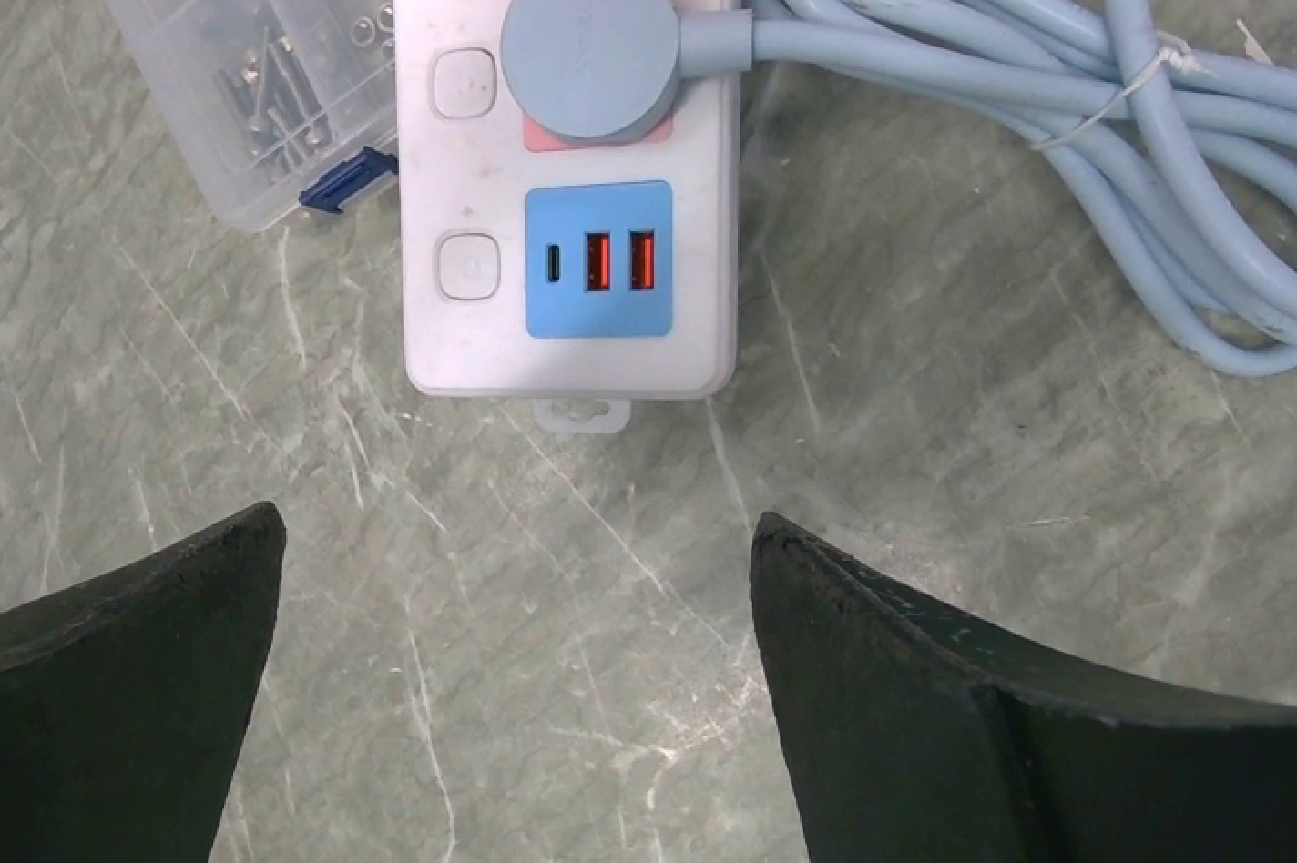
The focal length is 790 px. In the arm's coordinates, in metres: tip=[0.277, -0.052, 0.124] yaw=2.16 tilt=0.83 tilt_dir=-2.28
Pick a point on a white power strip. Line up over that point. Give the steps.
White power strip: at (569, 244)
Spot straight below the gripper: (630, 453)
Offset right in the image ≈ 0.000 m
Offset up in the image ≈ 0.056 m
Image right, in the arm's axes = (cos(yaw), sin(yaw)) = (cos(2.16), sin(2.16)) = (-0.556, 0.831)
Image up, in the arm's axes = (-sin(yaw), cos(yaw)) = (-0.831, -0.556)
Move = offset right × image right + offset up × image up = 0.000 × (-0.556, 0.831) + 0.056 × (-0.831, -0.556) = (-0.047, -0.031) m
New position = tip + move = (0.277, -0.052) + (-0.047, -0.031) = (0.230, -0.083) m
Distance to move = √((-0.047)² + (-0.031)²) = 0.056 m
Lined up already (within 0.02 m)? 0.056 ≥ 0.02, so no
